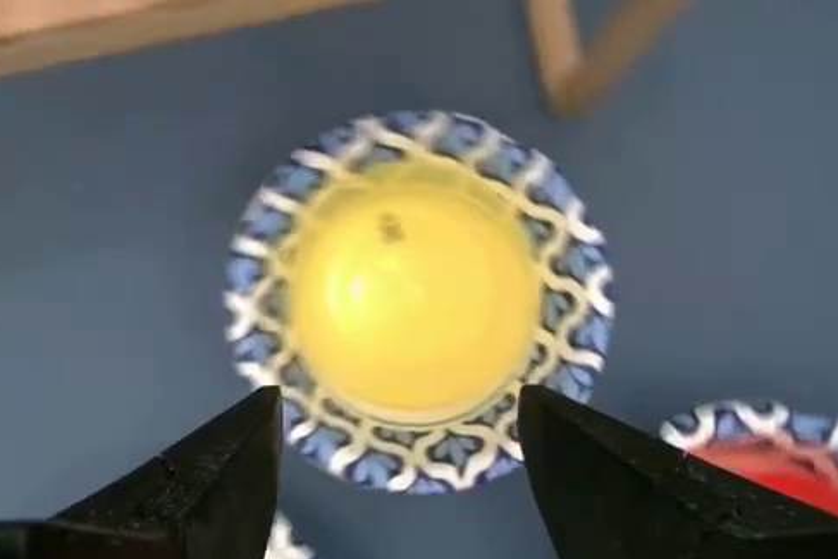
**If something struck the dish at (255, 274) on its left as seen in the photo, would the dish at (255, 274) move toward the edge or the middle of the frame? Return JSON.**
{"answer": "the middle"}

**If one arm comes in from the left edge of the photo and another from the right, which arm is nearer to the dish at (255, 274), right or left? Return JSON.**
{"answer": "left"}

